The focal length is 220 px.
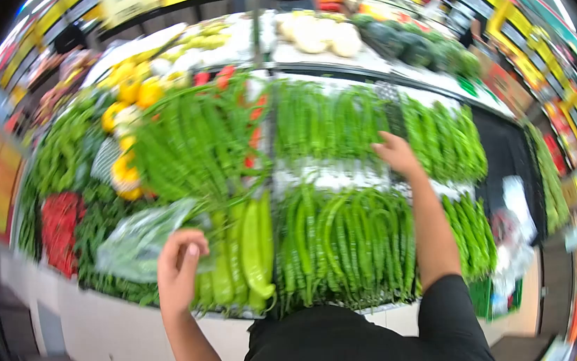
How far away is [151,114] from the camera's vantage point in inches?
19.04

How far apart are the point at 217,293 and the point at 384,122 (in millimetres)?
708

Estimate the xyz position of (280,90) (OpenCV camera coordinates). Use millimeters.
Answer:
(-30, -304, 685)

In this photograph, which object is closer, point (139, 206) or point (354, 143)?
point (139, 206)

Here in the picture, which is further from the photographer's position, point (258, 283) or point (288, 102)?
point (288, 102)

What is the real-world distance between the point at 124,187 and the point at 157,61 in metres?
0.56

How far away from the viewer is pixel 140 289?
40.7 cm

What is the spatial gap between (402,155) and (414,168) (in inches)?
1.83

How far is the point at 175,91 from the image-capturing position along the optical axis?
48.3 centimetres

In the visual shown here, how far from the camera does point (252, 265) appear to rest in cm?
42.2

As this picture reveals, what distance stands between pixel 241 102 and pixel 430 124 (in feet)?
1.86

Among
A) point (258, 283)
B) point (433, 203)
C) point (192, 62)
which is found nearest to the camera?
point (433, 203)

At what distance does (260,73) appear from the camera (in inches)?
26.19

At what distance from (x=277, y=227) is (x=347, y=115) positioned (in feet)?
1.37

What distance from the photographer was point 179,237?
0.27 metres

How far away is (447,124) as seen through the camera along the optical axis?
0.55 metres

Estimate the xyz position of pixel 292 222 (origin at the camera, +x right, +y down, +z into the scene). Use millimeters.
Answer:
(9, 95, 485)

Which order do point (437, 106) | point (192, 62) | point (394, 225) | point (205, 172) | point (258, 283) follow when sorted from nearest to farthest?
point (258, 283), point (205, 172), point (394, 225), point (437, 106), point (192, 62)

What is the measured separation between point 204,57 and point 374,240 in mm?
873

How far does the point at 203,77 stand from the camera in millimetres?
639

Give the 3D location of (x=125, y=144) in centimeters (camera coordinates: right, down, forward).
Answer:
(-48.6, -11.7, 50.2)

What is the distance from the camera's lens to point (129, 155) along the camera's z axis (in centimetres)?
46.3

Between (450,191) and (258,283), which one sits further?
(450,191)
